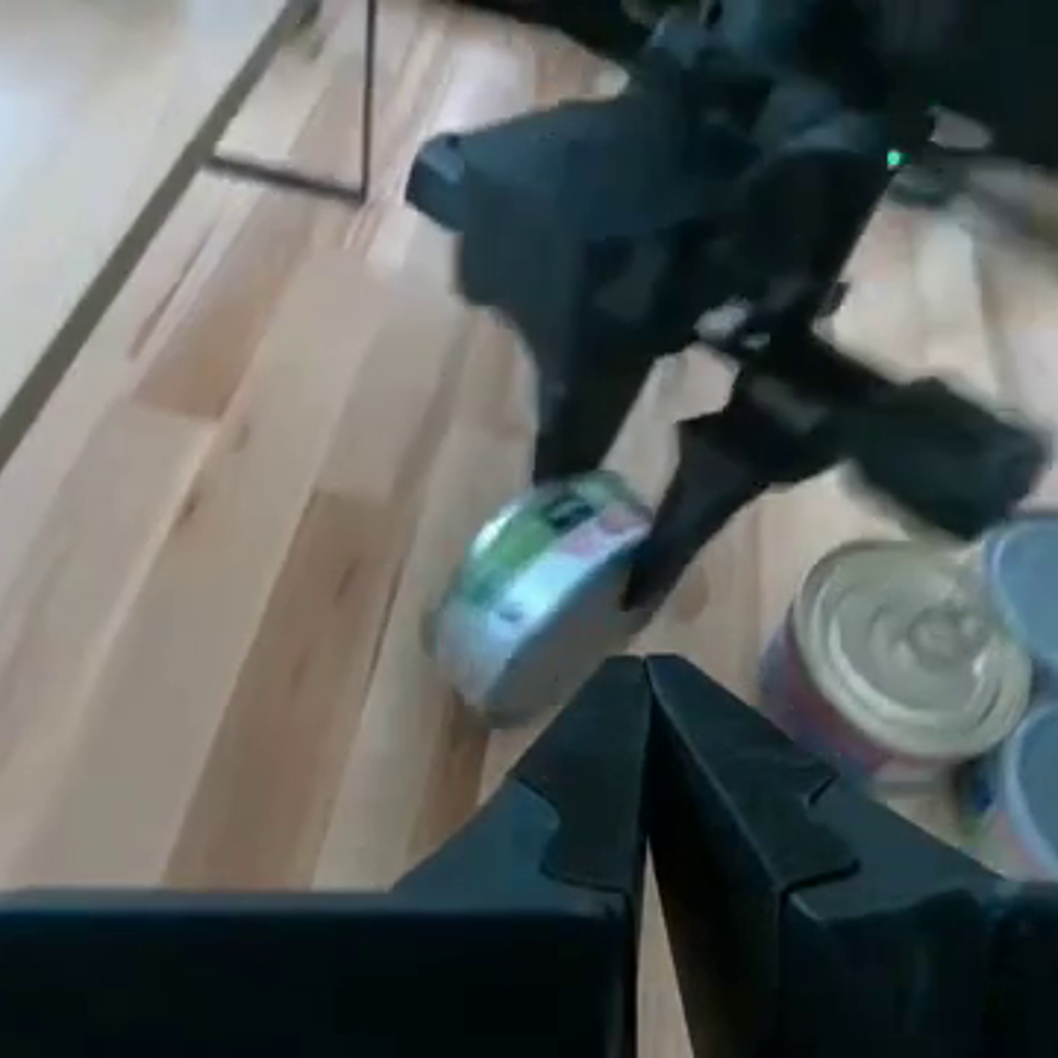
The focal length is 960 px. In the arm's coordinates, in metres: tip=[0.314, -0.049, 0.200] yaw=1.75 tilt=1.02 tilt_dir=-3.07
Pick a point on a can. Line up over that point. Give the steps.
Can: pixel (894, 665)
Going straight down, the gripper lands at: (468, 1044)
Error right in the image ≈ 0.137 m
Error up in the image ≈ 0.116 m
Image right, in the arm's axes = (cos(yaw), sin(yaw)) = (cos(1.75), sin(1.75)) = (-0.178, 0.984)
Image up, in the arm's axes = (-sin(yaw), cos(yaw)) = (-0.984, -0.178)
Move = error right × image right + error up × image up = 0.137 × (-0.178, 0.984) + 0.116 × (-0.984, -0.178) = (-0.139, 0.114) m
Goal = tip + move = (0.314, -0.049) + (-0.139, 0.114) = (0.175, 0.065) m
Length of the move = √((-0.139)² + 0.114²) = 0.180 m
Lined up already (within 0.02 m)? 0.180 ≥ 0.02, so no
